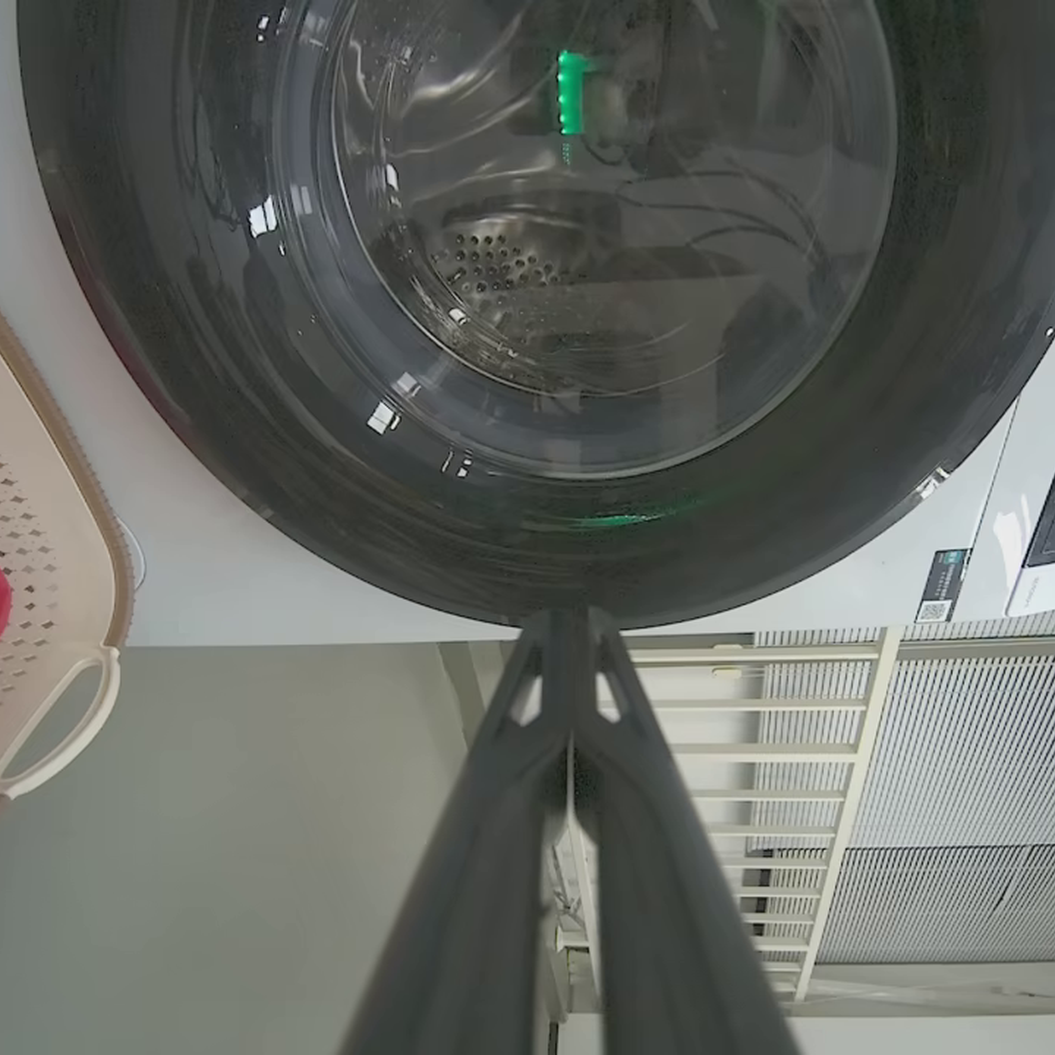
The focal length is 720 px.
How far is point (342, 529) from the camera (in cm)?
40.5
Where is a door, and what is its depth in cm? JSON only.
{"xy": [113, 293], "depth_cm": 33.8}
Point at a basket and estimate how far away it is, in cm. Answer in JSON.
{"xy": [56, 427], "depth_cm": 40.6}
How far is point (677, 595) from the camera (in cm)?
42.4
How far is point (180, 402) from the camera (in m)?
0.368
